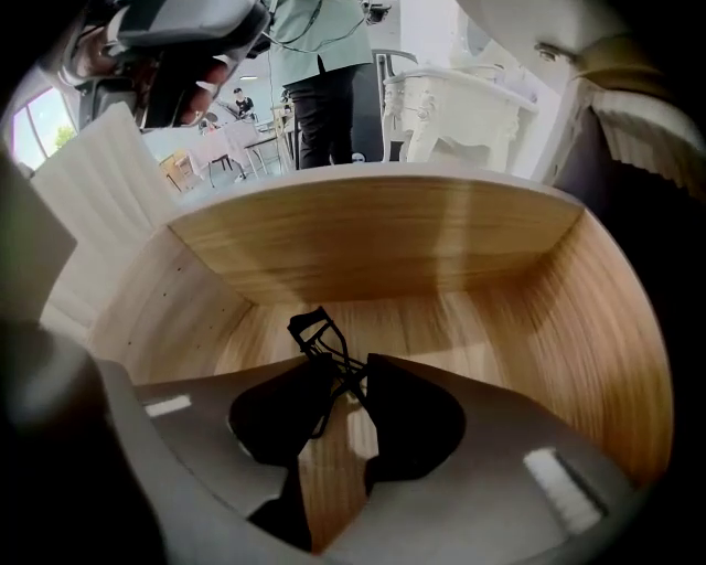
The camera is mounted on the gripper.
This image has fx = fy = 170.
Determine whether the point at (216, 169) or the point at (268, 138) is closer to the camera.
The point at (268, 138) is nearer the lens.
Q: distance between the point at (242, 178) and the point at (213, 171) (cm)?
Estimated: 98 cm.
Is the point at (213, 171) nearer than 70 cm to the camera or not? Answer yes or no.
no
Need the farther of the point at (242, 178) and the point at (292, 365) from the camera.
The point at (242, 178) is deeper.
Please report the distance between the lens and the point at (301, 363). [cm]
The camera is 9 cm from the point at (301, 363).
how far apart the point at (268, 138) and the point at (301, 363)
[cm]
They're about 171 cm apart.
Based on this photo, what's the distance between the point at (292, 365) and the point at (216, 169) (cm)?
About 318 cm.
